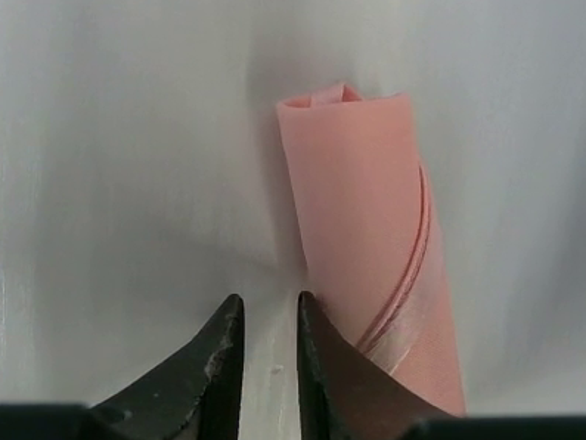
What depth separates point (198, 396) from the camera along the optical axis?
0.269 feet

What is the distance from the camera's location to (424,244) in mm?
145

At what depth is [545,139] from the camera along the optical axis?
19.4 cm

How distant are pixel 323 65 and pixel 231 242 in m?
0.05

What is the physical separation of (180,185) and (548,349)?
0.15m

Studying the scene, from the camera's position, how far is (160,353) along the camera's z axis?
0.14 m

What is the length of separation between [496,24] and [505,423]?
0.553 feet

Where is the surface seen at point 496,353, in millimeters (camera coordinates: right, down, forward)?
(69, 45, 197)

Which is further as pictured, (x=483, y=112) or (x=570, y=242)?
(x=570, y=242)

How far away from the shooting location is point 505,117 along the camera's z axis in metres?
0.18

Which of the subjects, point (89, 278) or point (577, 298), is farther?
point (577, 298)

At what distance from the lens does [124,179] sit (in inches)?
5.29

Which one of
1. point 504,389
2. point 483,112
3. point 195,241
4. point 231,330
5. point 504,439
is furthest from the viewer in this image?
point 504,389

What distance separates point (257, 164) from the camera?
149mm

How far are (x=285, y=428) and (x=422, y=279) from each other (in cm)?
5.9

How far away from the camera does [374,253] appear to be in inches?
5.48

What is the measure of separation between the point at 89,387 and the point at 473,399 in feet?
0.41

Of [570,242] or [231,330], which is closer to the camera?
[231,330]

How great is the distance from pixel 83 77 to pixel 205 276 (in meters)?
0.06

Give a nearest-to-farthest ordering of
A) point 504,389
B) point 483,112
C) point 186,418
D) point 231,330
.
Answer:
point 186,418 < point 231,330 < point 483,112 < point 504,389

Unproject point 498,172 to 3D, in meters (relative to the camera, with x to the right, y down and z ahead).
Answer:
(0.065, -0.015, 0.186)

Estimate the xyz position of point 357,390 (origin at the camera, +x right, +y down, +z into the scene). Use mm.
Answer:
(10, 26, 87)

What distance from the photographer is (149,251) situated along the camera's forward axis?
0.458ft
